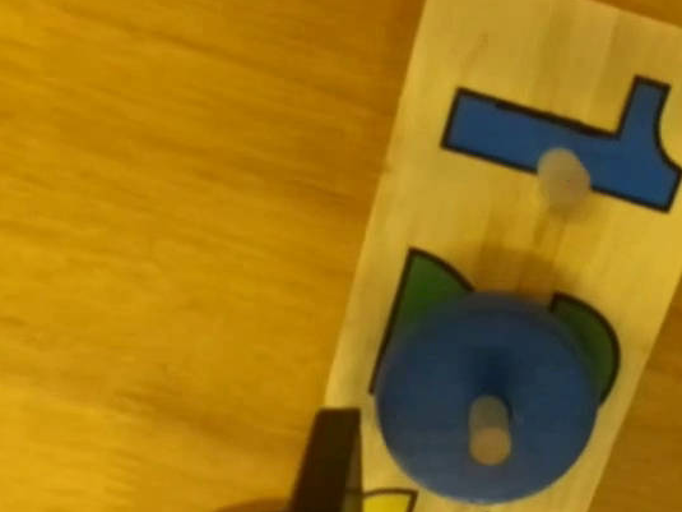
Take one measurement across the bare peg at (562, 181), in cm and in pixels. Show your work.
Physical span ≈ 1.1 cm
Opposite edges: (543, 154), (579, 205)
Apparent span = sqrt((579 - 543)^2 + (205 - 154)^2) = 62 px
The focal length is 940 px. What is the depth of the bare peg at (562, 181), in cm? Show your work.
Depth = focal length * physical span / apparent span = 940 * 1.1 / 62 = 16.7 cm
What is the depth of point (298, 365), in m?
0.178
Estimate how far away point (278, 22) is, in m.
0.154
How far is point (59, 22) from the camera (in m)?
0.154
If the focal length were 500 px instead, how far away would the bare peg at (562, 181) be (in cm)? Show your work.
Depth = focal length * physical span / apparent span = 500 * 1.1 / 62 = 8.9 cm
